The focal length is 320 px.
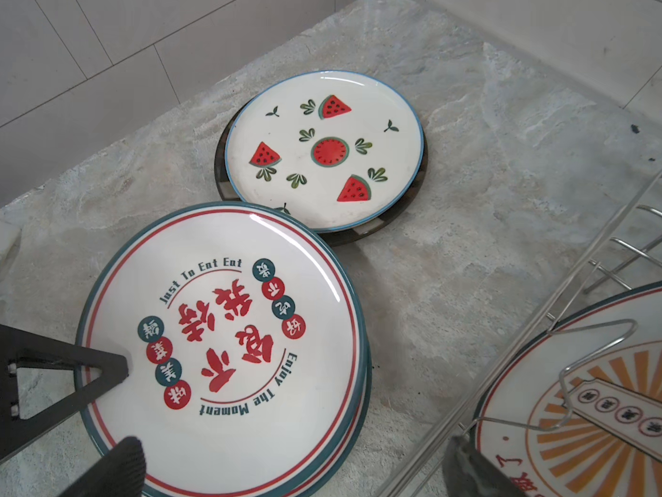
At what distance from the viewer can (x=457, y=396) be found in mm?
265

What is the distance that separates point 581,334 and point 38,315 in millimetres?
473

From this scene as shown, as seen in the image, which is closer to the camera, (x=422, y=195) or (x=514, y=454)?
(x=514, y=454)

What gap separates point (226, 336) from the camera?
24.5cm

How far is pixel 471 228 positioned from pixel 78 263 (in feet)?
1.350

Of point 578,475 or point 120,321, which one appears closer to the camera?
point 578,475

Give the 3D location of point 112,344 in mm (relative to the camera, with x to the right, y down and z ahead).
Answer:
(-165, 68, 216)

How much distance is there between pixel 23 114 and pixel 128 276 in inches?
12.24

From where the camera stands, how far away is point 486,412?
0.772ft

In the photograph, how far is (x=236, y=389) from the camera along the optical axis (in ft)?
0.750

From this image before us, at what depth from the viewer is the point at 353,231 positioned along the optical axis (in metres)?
0.305

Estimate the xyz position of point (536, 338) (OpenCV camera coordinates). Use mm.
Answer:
(153, 65, 265)

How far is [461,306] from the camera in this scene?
0.300 m

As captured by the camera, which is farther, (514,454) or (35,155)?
(35,155)

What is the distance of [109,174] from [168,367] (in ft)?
0.883

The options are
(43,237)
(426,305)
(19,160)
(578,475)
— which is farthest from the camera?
(19,160)

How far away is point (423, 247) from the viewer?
32.7cm

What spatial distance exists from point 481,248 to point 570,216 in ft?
0.300

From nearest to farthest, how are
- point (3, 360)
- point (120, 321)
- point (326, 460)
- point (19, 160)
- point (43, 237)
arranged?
point (3, 360)
point (326, 460)
point (120, 321)
point (43, 237)
point (19, 160)

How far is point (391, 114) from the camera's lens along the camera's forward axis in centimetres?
37.6

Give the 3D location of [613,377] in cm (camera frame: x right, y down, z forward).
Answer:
(16.3, 7.2, 21.0)

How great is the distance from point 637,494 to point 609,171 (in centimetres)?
31.3

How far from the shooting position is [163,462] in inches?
7.55
